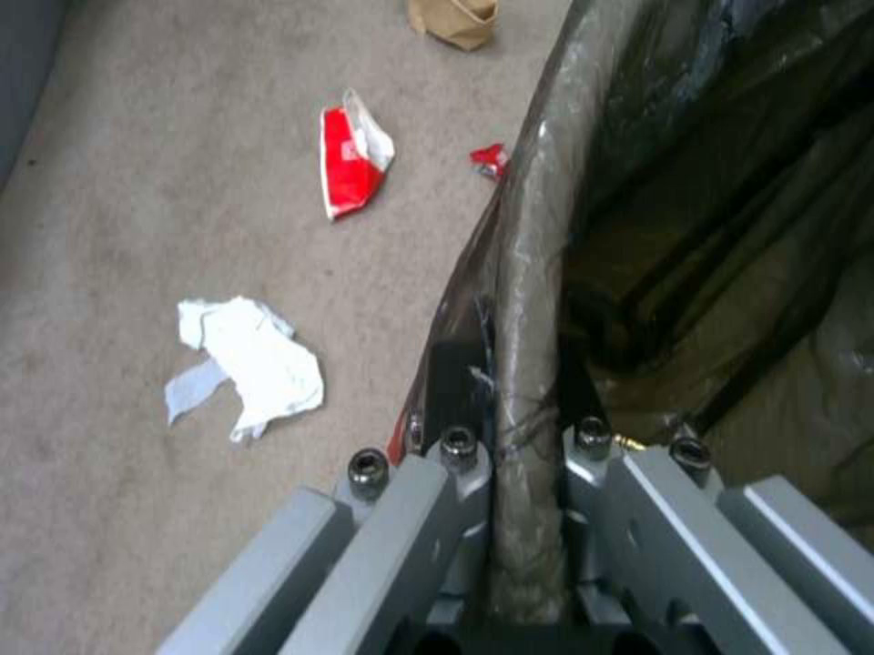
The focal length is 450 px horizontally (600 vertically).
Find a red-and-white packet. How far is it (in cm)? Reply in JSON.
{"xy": [356, 146], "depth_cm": 62.1}
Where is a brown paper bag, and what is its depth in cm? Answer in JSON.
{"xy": [462, 28], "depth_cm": 70.5}
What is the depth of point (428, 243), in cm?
59.3
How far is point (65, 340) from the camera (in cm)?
58.5
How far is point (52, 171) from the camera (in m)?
0.711
